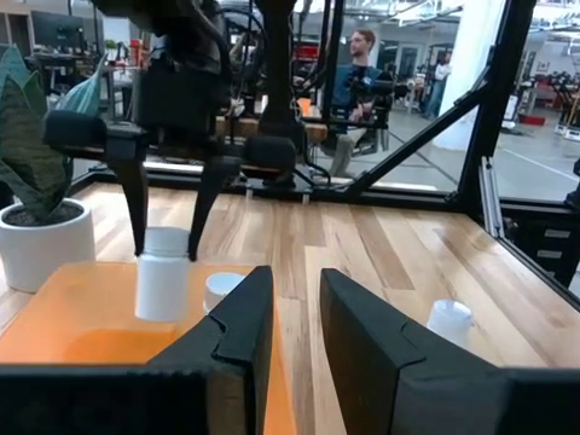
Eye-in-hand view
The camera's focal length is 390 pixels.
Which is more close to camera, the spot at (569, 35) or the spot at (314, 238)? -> the spot at (314, 238)
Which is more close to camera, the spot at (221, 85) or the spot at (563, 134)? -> the spot at (221, 85)
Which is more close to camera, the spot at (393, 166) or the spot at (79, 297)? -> the spot at (79, 297)
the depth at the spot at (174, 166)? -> 81.1 cm
